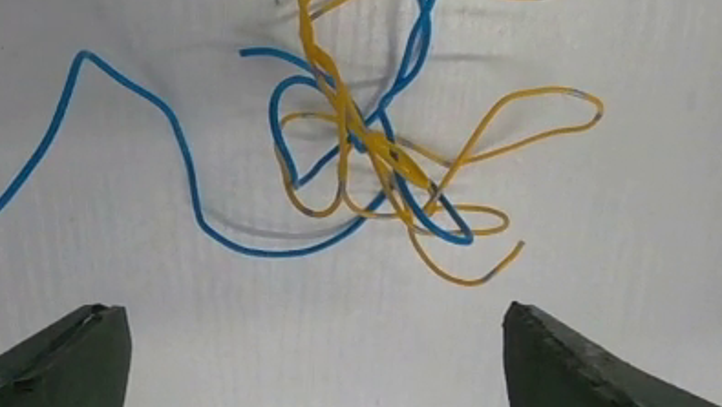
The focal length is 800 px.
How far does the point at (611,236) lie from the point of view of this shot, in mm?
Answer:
254
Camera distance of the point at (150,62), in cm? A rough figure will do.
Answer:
20
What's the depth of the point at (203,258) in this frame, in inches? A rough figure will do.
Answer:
9
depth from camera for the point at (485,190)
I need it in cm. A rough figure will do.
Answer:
24
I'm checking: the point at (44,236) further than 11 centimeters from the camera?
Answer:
Yep.
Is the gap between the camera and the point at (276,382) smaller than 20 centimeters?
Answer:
Nope.
